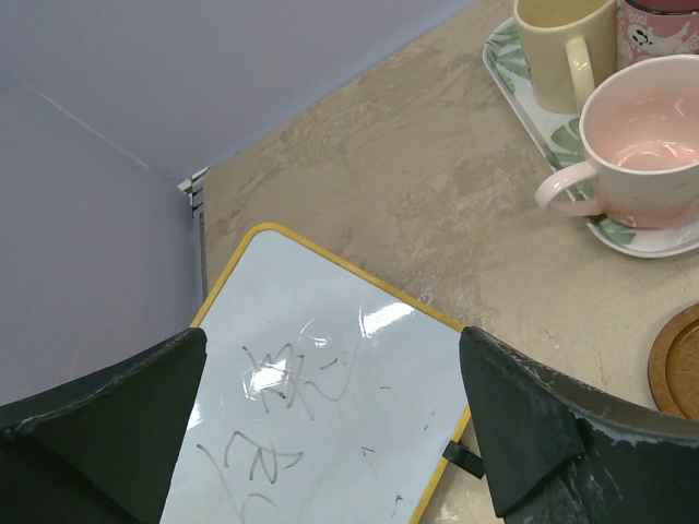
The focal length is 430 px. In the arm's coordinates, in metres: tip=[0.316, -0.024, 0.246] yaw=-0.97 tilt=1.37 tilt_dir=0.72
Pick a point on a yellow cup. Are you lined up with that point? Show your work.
Yellow cup: at (569, 35)
Going straight down, the gripper lands at: (484, 426)
Error right in the picture ≈ 0.126 m
Error up in the picture ≈ 0.253 m
Picture right, in the arm's axes = (cos(yaw), sin(yaw)) = (cos(-0.97), sin(-0.97)) = (0.565, -0.825)
Picture up, in the arm's axes = (-sin(yaw), cos(yaw)) = (0.825, 0.565)
Move = error right × picture right + error up × picture up = 0.126 × (0.565, -0.825) + 0.253 × (0.825, 0.565) = (0.280, 0.039) m
New position = tip + move = (0.316, -0.024) + (0.280, 0.039) = (0.596, 0.015) m
Distance to move = √(0.280² + 0.039²) = 0.283 m
Lined up (within 0.02 m)? 0.283 ≥ 0.02, so no
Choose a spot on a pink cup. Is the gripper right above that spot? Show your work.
Pink cup: at (639, 120)
Going straight down, the gripper lands at: (484, 426)
Error right in the picture ≈ 0.158 m
Error up in the picture ≈ 0.196 m
Picture right, in the arm's axes = (cos(yaw), sin(yaw)) = (cos(-0.97), sin(-0.97)) = (0.565, -0.825)
Picture up, in the arm's axes = (-sin(yaw), cos(yaw)) = (0.825, 0.565)
Move = error right × picture right + error up × picture up = 0.158 × (0.565, -0.825) + 0.196 × (0.825, 0.565) = (0.251, -0.020) m
New position = tip + move = (0.316, -0.024) + (0.251, -0.020) = (0.567, -0.044) m
Distance to move = √(0.251² + (-0.020)²) = 0.252 m
Lined up (within 0.02 m)? 0.252 ≥ 0.02, so no
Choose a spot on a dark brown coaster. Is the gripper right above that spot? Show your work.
Dark brown coaster: at (673, 360)
Going straight down, the gripper lands at: (484, 426)
Error right in the picture ≈ 0.131 m
Error up in the picture ≈ 0.030 m
Picture right, in the arm's axes = (cos(yaw), sin(yaw)) = (cos(-0.97), sin(-0.97)) = (0.565, -0.825)
Picture up, in the arm's axes = (-sin(yaw), cos(yaw)) = (0.825, 0.565)
Move = error right × picture right + error up × picture up = 0.131 × (0.565, -0.825) + 0.030 × (0.825, 0.565) = (0.099, -0.091) m
New position = tip + move = (0.316, -0.024) + (0.099, -0.091) = (0.415, -0.115) m
Distance to move = √(0.099² + (-0.091)²) = 0.134 m
Lined up (within 0.02 m)? 0.134 ≥ 0.02, so no
